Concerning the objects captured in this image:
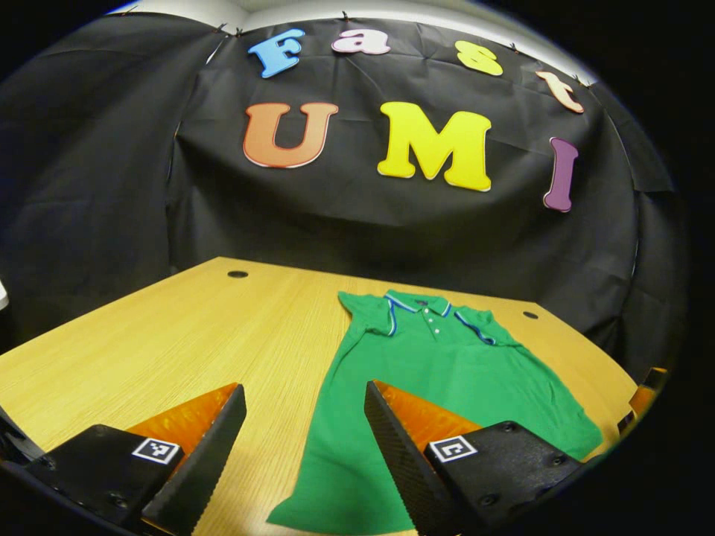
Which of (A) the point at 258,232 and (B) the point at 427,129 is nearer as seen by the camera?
(B) the point at 427,129

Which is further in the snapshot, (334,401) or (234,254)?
(234,254)

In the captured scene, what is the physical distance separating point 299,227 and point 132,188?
0.595 m

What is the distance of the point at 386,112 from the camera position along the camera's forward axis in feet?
1.963

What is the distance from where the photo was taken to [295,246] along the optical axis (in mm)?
741

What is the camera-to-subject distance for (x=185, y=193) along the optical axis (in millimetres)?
643

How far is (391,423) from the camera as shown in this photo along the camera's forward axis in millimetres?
90

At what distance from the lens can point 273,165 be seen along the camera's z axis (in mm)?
664

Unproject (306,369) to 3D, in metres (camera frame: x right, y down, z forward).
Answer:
(-0.062, 0.154, 0.285)

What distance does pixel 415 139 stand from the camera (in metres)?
0.611

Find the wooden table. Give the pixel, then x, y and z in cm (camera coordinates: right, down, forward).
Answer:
[169,336], at (-27.8, 12.0, 26.4)

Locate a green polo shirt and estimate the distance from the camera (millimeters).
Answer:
(429,365), 328 millimeters

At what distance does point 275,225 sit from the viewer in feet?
2.374

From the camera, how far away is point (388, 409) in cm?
10.3

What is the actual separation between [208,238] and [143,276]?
0.299 meters

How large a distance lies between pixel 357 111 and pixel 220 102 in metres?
0.501

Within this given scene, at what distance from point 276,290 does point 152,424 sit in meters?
0.481

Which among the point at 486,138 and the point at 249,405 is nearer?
the point at 249,405

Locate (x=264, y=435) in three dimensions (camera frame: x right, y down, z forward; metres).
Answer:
(-0.081, 0.189, 0.167)
